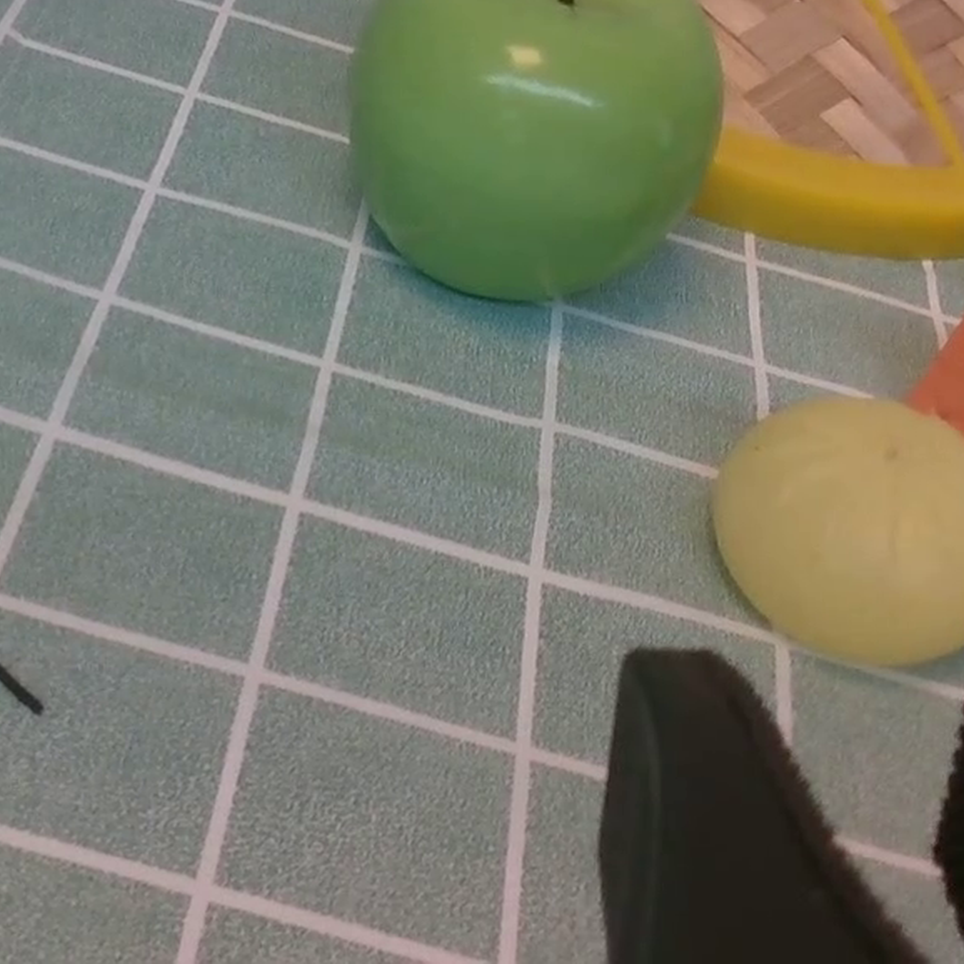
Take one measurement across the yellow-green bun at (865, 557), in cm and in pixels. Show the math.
True size ≈ 5.0 cm
Opposite edges: (860, 663), (874, 398)
Size in the image = √((874 − 860)² + (663 − 398)²) = 265 px
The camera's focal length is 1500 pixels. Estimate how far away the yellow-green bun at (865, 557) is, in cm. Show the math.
Distance = focal length × true size / size in the image = 1500 × 5.0 / 265 = 28.3 cm
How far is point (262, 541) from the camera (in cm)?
27.6
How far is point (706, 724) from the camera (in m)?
0.102
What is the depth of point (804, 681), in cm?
28.2
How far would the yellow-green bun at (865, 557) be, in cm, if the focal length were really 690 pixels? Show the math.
Distance = focal length × true size / size in the image = 690 × 5.0 / 265 = 13.0 cm
